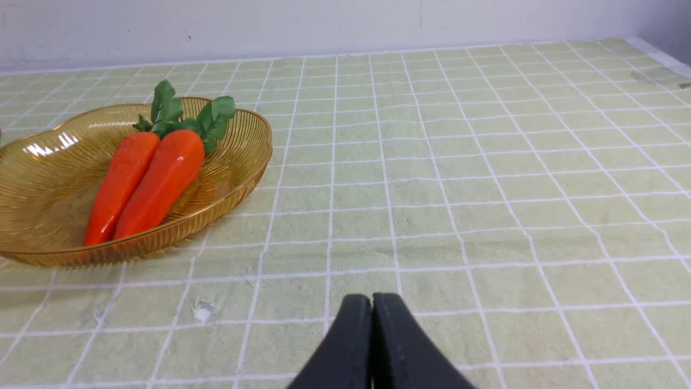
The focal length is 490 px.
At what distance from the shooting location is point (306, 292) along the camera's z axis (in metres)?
0.326

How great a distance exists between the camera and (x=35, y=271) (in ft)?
1.173

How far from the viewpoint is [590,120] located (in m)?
0.511

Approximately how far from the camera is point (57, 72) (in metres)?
0.738

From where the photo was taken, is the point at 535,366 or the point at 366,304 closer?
the point at 366,304

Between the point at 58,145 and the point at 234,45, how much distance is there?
0.344 metres

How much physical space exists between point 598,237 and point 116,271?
0.348m

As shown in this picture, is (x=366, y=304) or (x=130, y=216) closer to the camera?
(x=366, y=304)

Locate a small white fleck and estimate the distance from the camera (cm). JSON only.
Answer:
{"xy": [204, 310], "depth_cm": 31.7}

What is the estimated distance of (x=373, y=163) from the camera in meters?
0.462

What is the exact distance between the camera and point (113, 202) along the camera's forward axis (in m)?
0.385

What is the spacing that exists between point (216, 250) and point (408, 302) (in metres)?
0.152

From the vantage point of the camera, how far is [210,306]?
0.320 meters

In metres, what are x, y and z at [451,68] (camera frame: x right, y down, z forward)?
(0.128, -0.181, 0.658)

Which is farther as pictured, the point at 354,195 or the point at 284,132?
the point at 284,132

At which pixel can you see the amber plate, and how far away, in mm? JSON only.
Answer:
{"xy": [43, 184], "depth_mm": 439}

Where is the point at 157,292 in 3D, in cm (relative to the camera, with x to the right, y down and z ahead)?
(-13.4, 6.0, 33.4)

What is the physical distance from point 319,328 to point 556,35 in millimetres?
625

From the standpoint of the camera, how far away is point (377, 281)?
33.0 centimetres
